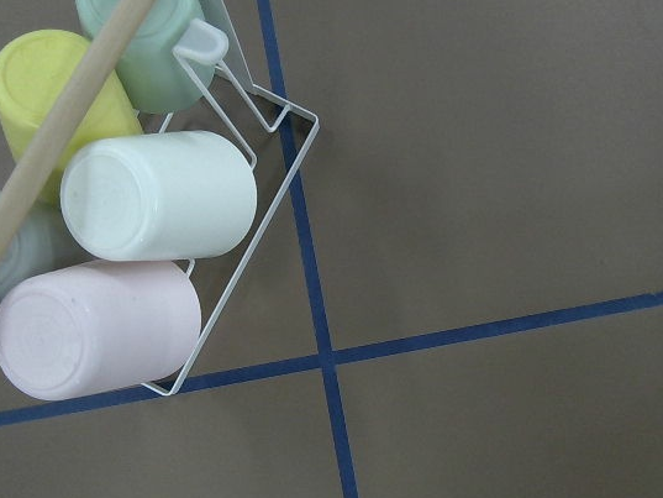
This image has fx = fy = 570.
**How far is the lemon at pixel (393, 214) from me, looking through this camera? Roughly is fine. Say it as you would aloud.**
Not in view

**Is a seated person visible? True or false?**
False

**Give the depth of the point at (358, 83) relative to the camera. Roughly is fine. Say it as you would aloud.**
Forty-four centimetres

